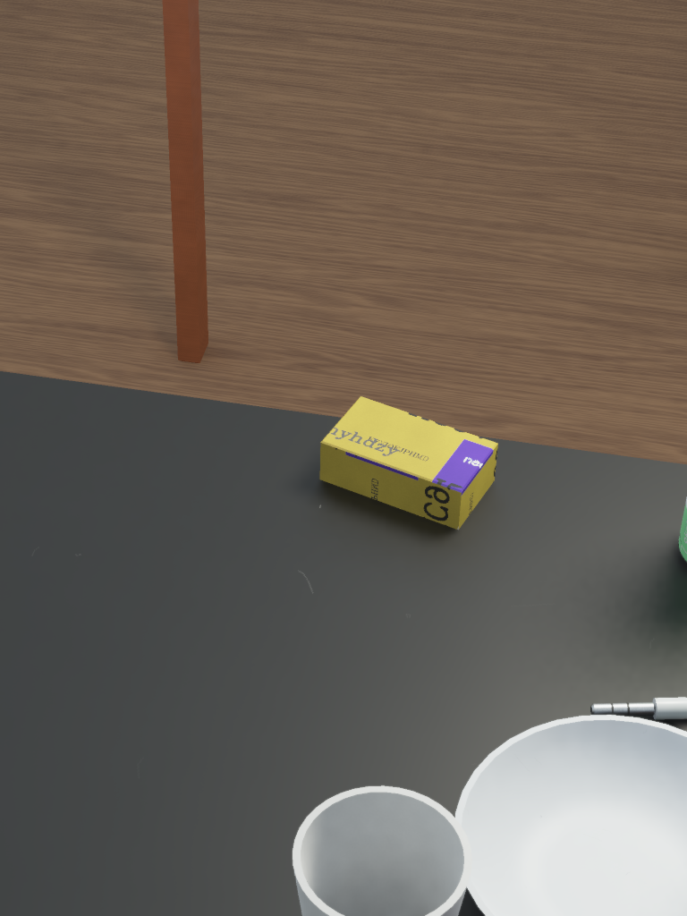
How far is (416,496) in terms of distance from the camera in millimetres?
963

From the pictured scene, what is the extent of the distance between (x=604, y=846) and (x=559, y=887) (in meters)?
0.031

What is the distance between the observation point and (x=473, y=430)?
2.509m

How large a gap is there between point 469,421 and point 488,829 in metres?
1.747

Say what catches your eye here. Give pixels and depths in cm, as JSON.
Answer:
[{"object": "plug", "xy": [645, 708], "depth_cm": 85.9}]

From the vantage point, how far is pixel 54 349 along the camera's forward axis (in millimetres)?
2630

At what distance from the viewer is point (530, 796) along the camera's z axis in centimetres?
81.2

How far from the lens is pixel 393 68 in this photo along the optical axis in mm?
3302

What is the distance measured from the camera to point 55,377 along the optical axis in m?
2.580

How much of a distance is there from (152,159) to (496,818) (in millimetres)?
2364

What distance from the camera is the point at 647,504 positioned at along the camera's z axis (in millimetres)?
983

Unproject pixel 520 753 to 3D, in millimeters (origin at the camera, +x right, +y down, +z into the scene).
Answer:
(78, 131, 814)

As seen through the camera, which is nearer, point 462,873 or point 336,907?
point 462,873

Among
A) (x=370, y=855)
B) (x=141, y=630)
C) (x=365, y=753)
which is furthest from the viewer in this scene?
(x=141, y=630)

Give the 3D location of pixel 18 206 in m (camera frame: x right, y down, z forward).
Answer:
(-0.517, -0.400, 2.920)

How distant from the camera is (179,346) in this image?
2594 millimetres

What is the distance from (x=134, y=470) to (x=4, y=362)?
1.655 m

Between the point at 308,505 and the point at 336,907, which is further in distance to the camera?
the point at 308,505
